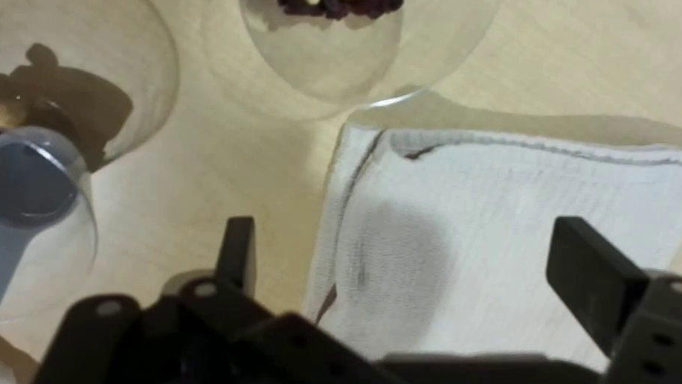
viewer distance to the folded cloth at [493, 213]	0.31 m.
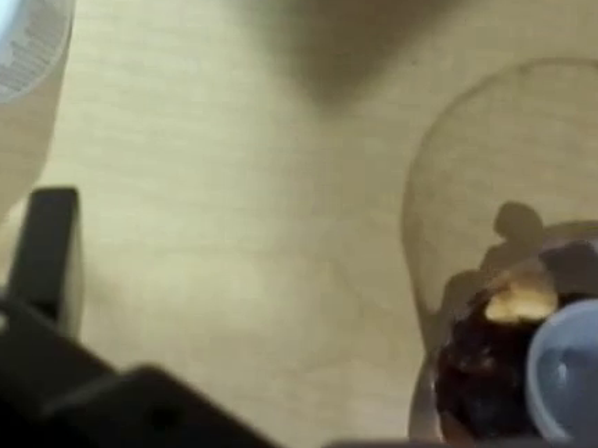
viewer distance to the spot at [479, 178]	0.30 m.
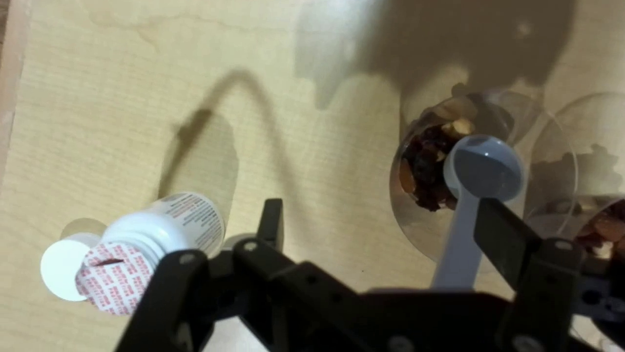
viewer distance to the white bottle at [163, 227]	0.19 m.
